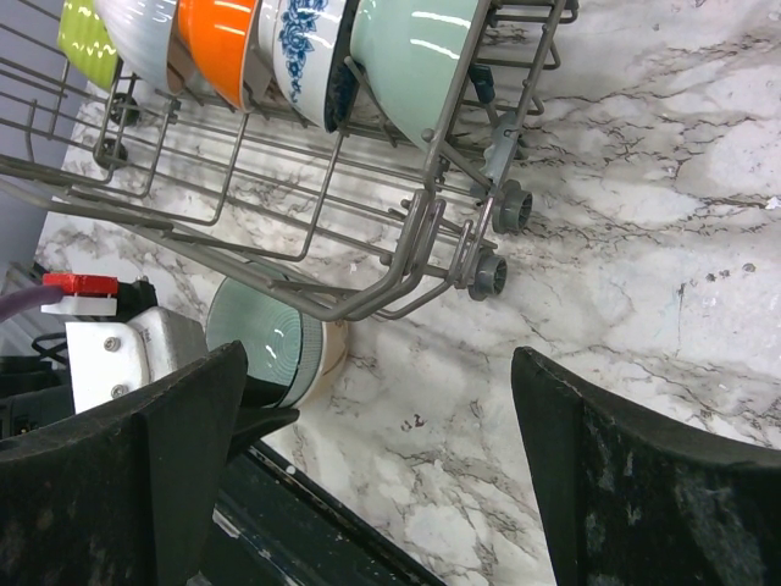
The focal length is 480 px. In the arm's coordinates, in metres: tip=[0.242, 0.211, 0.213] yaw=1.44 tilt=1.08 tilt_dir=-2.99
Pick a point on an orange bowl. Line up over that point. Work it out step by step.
Orange bowl: pixel (217, 29)
Going straight down, the gripper lands at: (527, 359)
Offset right in the picture ≈ -0.160 m
Offset up in the picture ≈ 0.221 m
Picture right, in the arm's axes = (cos(yaw), sin(yaw)) = (cos(1.44), sin(1.44)) = (0.130, 0.991)
Picture up, in the arm's axes = (-sin(yaw), cos(yaw)) = (-0.991, 0.130)
Move = offset right × picture right + offset up × picture up = -0.160 × (0.130, 0.991) + 0.221 × (-0.991, 0.130) = (-0.240, -0.130) m
New position = tip + move = (0.242, 0.211) + (-0.240, -0.130) = (0.002, 0.081) m
Length of the move = √((-0.240)² + (-0.130)²) = 0.273 m
Lined up before moving (within 0.02 m)? 0.273 ≥ 0.02, so no
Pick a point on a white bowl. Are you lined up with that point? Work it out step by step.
White bowl: pixel (315, 79)
Going straight down, the gripper lands at: (527, 359)
Offset right in the picture ≈ -0.084 m
Offset up in the picture ≈ 0.163 m
Picture right, in the arm's axes = (cos(yaw), sin(yaw)) = (cos(1.44), sin(1.44)) = (0.130, 0.991)
Picture up, in the arm's axes = (-sin(yaw), cos(yaw)) = (-0.991, 0.130)
Move = offset right × picture right + offset up × picture up = -0.084 × (0.130, 0.991) + 0.163 × (-0.991, 0.130) = (-0.172, -0.062) m
New position = tip + move = (0.242, 0.211) + (-0.172, -0.062) = (0.070, 0.149) m
Length of the move = √((-0.172)² + (-0.062)²) = 0.183 m
Lined up (within 0.02 m)? 0.183 ≥ 0.02, so no
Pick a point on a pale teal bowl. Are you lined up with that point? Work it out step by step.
Pale teal bowl: pixel (408, 42)
Going straight down, the gripper lands at: (527, 359)
Offset right in the picture ≈ -0.017 m
Offset up in the picture ≈ 0.155 m
Picture right, in the arm's axes = (cos(yaw), sin(yaw)) = (cos(1.44), sin(1.44)) = (0.130, 0.991)
Picture up, in the arm's axes = (-sin(yaw), cos(yaw)) = (-0.991, 0.130)
Move = offset right × picture right + offset up × picture up = -0.017 × (0.130, 0.991) + 0.155 × (-0.991, 0.130) = (-0.156, 0.003) m
New position = tip + move = (0.242, 0.211) + (-0.156, 0.003) = (0.086, 0.214) m
Length of the move = √((-0.156)² + 0.003²) = 0.156 m
Lined up (within 0.02 m)? 0.156 ≥ 0.02, so no
